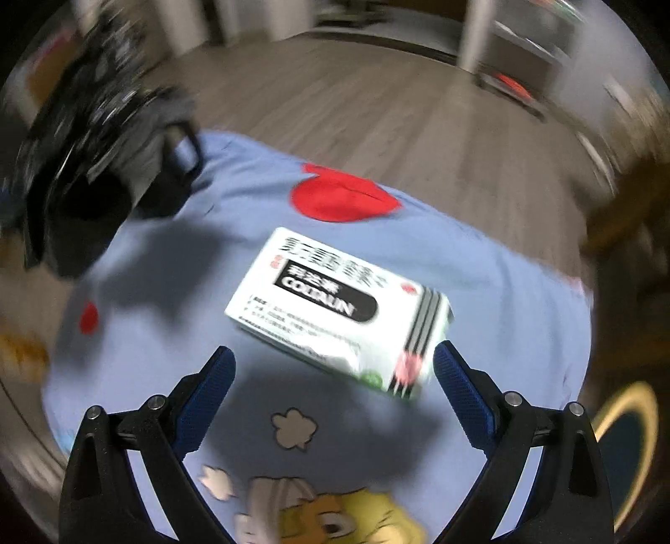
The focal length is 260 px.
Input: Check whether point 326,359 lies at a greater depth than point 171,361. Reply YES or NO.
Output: NO
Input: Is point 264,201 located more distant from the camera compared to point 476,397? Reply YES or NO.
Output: YES
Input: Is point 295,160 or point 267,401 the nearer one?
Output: point 267,401
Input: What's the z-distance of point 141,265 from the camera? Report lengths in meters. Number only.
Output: 0.191
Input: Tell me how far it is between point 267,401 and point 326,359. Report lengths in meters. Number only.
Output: 0.058
